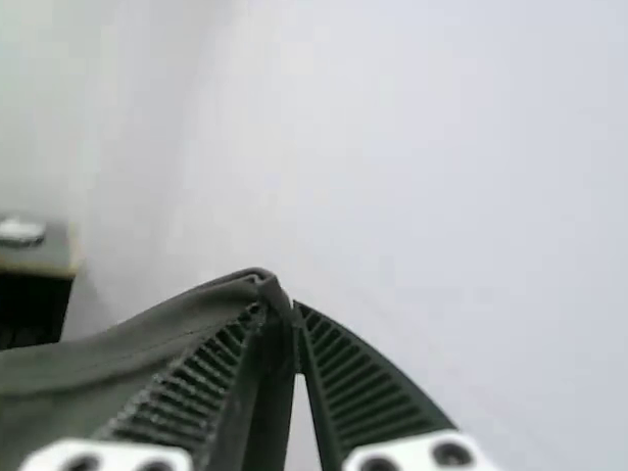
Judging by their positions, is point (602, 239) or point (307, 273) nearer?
point (602, 239)

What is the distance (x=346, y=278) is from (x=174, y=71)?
62.5cm

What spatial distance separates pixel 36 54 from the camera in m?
0.992

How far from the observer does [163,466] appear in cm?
7.3

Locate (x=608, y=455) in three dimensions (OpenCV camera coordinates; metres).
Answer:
(0.254, 0.190, 0.403)

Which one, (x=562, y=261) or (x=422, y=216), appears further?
(x=422, y=216)

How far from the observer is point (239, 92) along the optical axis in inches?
32.45

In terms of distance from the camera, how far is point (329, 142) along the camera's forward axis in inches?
26.06

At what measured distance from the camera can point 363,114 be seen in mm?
620

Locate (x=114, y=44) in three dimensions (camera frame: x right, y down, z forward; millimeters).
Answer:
(-448, -430, 1041)

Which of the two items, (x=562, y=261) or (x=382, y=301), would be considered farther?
(x=382, y=301)

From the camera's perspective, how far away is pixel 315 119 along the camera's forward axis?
68.5cm

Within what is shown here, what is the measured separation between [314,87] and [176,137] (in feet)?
1.295

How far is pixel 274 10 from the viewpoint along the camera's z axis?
2.507ft

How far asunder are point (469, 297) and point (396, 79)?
285 mm

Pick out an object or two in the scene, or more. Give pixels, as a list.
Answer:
- shirt (109, 351)

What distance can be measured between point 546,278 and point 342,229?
10.42 inches

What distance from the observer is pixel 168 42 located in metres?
0.969
